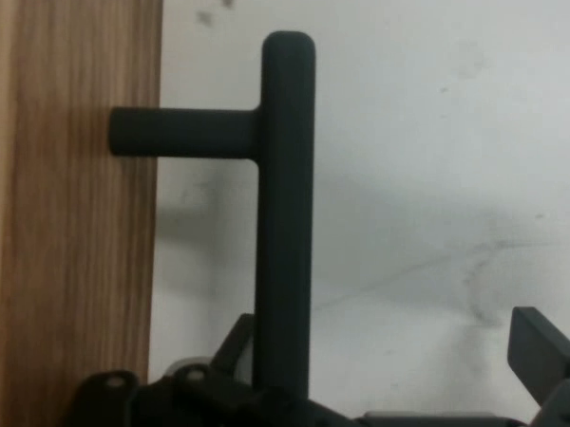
> Camera distance of point <164, 40>? Report lengths in millimeters. Number only.
229
> How far from point <252, 82> is point <503, 131>? Report lengths in millimeters. Number only.
100
> Could you estimate how far point <387, 287> is from the camera? Report lengths in millimeters. Number only.
221
> Compute the depth of point <384, 230> in camera coordinates. Report lengths in millimeters. Number only.
223
